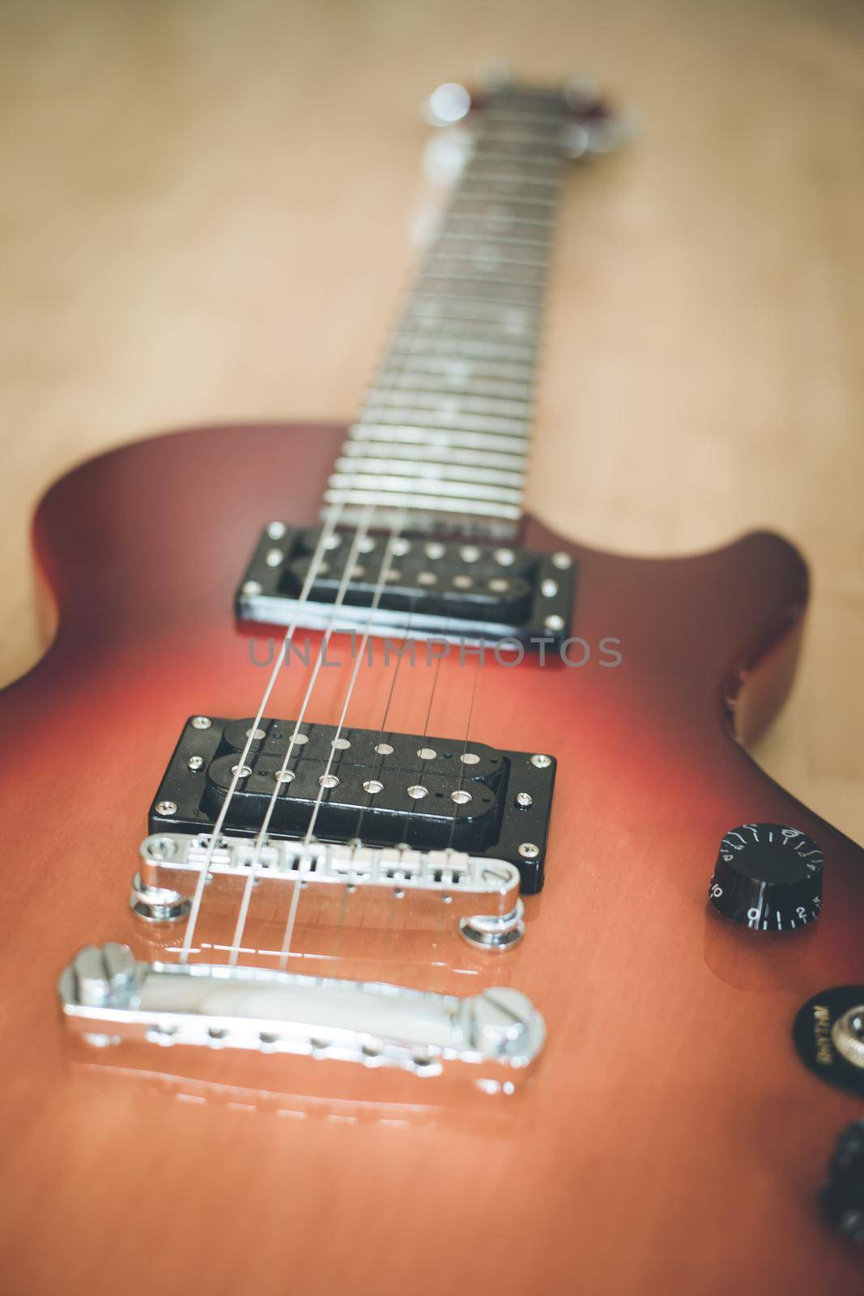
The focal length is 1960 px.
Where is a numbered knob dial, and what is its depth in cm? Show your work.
Location: (768, 878)
Edge pixels: (718, 857), (820, 900)
Size in pixels = √((820 - 718)² + (900 - 857)²) = 111 px
Actual size ≈ 2.4 cm
Depth = focal length × actual size / size in pixels = 1960 × 2.4 / 111 = 42.4 cm
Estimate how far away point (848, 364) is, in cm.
79.2
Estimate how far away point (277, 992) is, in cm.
39.4
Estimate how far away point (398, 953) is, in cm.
41.5
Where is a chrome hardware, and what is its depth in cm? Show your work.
Location: (302, 1015)
Edge pixels: (57, 988), (543, 1042)
Size in pixels = √((543 - 57)² + (1042 - 988)²) = 489 px
Actual size ≈ 9.8 cm
Depth = focal length × actual size / size in pixels = 1960 × 9.8 / 489 = 39.3 cm
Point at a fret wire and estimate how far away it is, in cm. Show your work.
Location: (429, 471)
Edge pixels: (336, 463), (524, 479)
Size in pixels = √((524 - 336)² + (479 - 463)²) = 189 px
Actual size ≈ 5.6 cm
Depth = focal length × actual size / size in pixels = 1960 × 5.6 / 189 = 58.1 cm
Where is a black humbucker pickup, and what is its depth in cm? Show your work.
Location: (362, 790)
Edge pixels: (168, 770), (548, 809)
Size in pixels = √((548 - 168)² + (809 - 770)²) = 382 px
Actual size ≈ 8.7 cm
Depth = focal length × actual size / size in pixels = 1960 × 8.7 / 382 = 44.6 cm
